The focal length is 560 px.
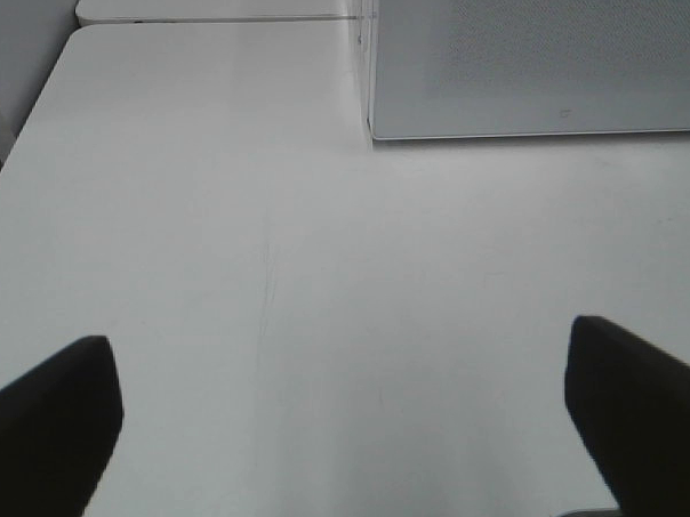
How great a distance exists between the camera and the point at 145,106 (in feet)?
1.959

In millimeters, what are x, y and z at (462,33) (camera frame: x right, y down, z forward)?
(96, -185, 457)

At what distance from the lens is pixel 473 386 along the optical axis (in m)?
0.392

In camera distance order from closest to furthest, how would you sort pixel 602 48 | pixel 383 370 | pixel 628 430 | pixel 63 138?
pixel 628 430 → pixel 383 370 → pixel 602 48 → pixel 63 138

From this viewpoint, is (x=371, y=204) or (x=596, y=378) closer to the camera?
(x=596, y=378)

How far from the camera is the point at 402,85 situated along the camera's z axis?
486 millimetres

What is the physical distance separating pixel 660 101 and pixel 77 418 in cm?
56.4

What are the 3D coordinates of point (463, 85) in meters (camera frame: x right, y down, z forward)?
(0.105, -0.154, 0.494)

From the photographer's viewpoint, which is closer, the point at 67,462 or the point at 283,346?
the point at 67,462

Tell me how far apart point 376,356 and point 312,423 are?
0.065m

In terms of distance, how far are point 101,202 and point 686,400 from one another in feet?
1.663

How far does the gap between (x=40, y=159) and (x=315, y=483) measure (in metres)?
0.411

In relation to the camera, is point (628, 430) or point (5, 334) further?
point (5, 334)

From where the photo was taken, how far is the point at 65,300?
1.453ft

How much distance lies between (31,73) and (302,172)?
345mm

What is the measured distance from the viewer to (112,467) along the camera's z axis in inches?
14.33

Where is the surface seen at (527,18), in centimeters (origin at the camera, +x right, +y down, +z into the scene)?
(14.8, -19.5, 45.1)

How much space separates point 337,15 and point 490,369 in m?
0.508

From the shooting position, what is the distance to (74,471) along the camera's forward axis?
0.105 meters

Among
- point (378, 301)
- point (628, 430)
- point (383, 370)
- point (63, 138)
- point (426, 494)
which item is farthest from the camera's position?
point (63, 138)

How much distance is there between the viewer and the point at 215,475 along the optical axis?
0.360m

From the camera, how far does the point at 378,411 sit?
38.2 cm

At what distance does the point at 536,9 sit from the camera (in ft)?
1.462
